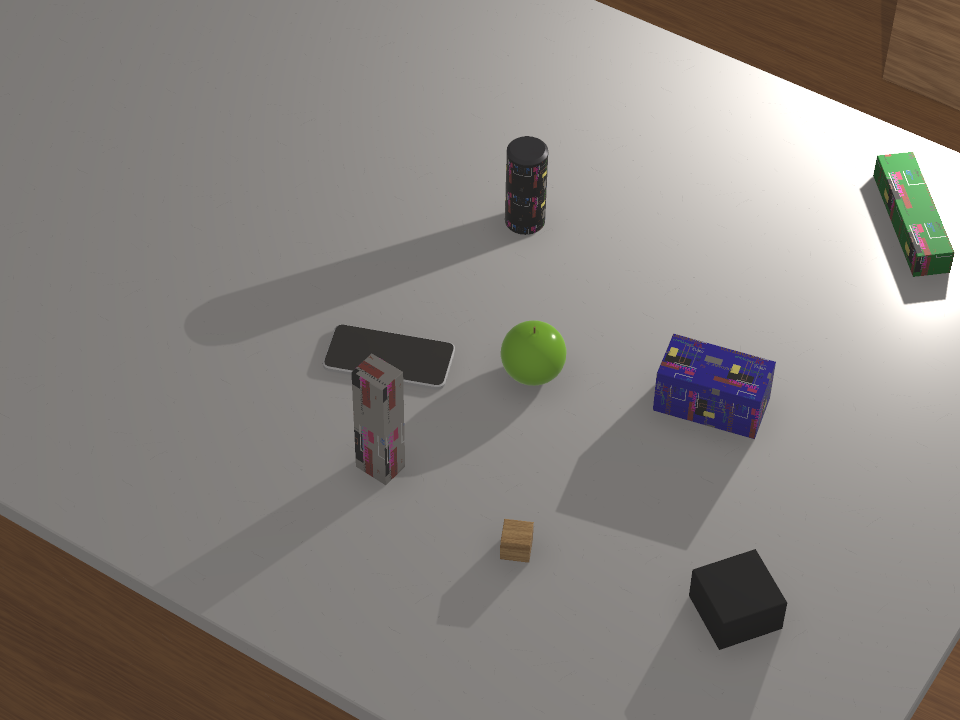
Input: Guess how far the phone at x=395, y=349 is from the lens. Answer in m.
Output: 2.82 m.
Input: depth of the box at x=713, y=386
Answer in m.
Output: 2.70 m.
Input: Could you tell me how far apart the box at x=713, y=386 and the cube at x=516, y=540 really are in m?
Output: 0.31 m.
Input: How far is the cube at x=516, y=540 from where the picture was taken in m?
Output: 2.59 m.
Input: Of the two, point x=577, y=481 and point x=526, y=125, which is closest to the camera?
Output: Point x=577, y=481.
